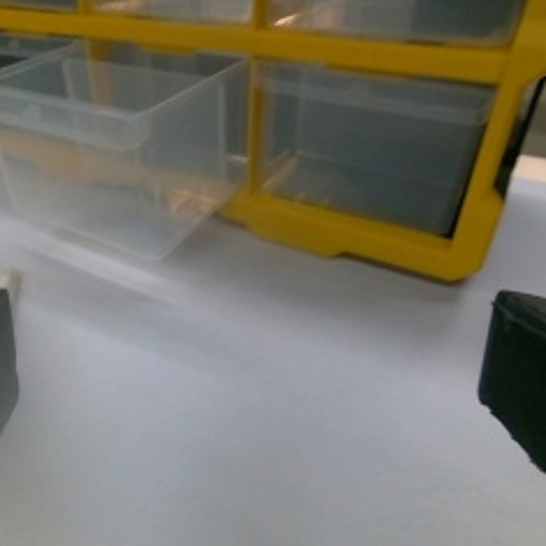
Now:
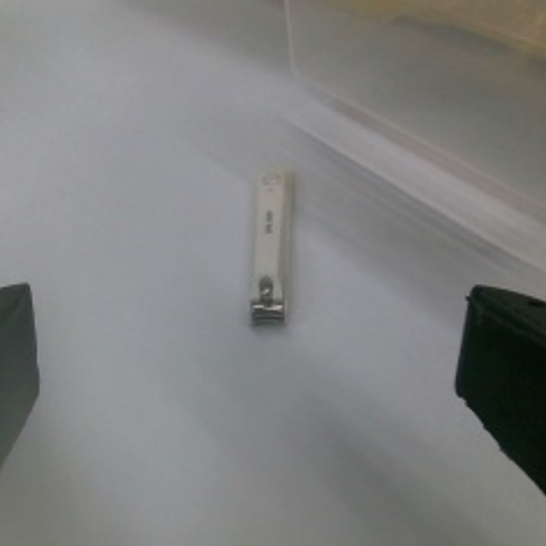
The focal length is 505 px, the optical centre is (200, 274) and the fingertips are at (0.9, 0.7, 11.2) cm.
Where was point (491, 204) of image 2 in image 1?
[143, 273]
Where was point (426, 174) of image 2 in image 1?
[109, 264]
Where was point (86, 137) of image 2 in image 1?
out of view
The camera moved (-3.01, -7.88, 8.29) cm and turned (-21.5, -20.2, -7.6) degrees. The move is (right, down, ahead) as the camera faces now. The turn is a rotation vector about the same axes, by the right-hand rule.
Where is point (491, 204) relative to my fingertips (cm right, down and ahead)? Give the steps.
In image 1: (143, 273)
Lens distortion: small
With the camera's turn undone = (143, 273) rotated by (21.5, 20.2, 7.6) degrees = (343, 74)
Disparity in x = 343 - 491 = -148 px
Pixels from centre = 343 - 200 = 143 px
Depth = (focal length × move right - pixels from centre × move ahead) / disparity = (505 × (-3.01) - 143 × 8.29) / (-148) = (-1520.05 - 1185.47) / (-148) = -2705.52 / (-148) = 18.3 cm
Right of the camera = (x - centre x) × depth / focal length = (491 - 200) × 18.3 / 505 = 10.5 cm
Down from the camera = (y - centre y) × depth / focal length = (204 - 274) × 18.3 / 505 = -2.5 cm
From the fingertips = (right, down, depth) - fingertips = (10.5, -2.5, 18.3) - (0.9, 0.7, 11.2) = (9.6, -3.2, 7.1) cm
Would the fingertips close on that exact spot? no
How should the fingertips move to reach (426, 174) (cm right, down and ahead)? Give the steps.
In image 1: (109, 264)
Lens distortion: small
With the camera's turn undone = (109, 264) rotated by (21.5, 20.2, 7.6) degrees = (307, 61)
Disparity in x = 307 - 426 = -119 px
Pixels from centre = 307 - 200 = 107 px
Depth = (focal length × move right - pixels from centre × move ahead) / disparity = (505 × (-3.01) - 107 × 8.29) / (-119) = (-1520.05 - 887.03) / (-119) = -2407.08 / (-119) = 20.2 cm
Right of the camera = (x - centre x) × depth / focal length = (426 - 200) × 20.2 / 505 = 9.0 cm
Down from the camera = (y - centre y) × depth / focal length = (174 - 274) × 20.2 / 505 = -4.0 cm
From the fingertips = (right, down, depth) - fingertips = (9.0, -4.0, 20.2) - (0.9, 0.7, 11.2) = (8.1, -4.7, 9.0) cm
Would the fingertips close on that exact spot? no
